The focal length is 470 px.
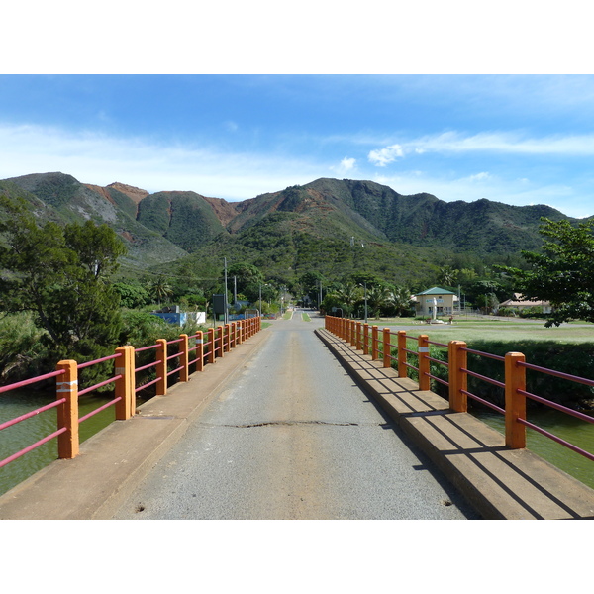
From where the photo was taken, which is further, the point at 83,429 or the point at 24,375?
the point at 24,375

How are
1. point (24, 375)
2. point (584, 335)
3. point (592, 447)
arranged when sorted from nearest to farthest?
point (592, 447)
point (24, 375)
point (584, 335)

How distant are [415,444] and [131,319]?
36145mm

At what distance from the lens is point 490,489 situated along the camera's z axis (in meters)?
4.05

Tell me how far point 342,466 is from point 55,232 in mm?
31784

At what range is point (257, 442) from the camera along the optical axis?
6297 millimetres

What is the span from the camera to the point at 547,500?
3.81 meters

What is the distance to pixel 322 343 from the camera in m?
26.7

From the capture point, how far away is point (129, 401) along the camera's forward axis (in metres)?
6.95

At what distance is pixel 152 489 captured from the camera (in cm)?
456

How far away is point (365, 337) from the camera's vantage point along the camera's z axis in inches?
663

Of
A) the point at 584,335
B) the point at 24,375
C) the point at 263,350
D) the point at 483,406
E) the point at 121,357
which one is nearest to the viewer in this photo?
the point at 121,357

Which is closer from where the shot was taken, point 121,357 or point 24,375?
point 121,357

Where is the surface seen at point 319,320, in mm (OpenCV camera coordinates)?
(3505, 3661, 73625)

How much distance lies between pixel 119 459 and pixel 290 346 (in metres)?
19.4

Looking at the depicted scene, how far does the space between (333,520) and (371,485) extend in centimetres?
89

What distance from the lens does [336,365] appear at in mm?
15039

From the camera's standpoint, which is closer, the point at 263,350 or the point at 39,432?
the point at 39,432

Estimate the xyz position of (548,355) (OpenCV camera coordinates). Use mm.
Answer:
(11292, 2640, 20969)

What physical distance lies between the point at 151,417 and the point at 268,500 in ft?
11.0

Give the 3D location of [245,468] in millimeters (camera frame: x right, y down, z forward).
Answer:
(-576, 1905, 5188)

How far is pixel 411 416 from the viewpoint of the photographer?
22.5 ft

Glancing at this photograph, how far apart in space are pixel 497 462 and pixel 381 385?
5033 millimetres
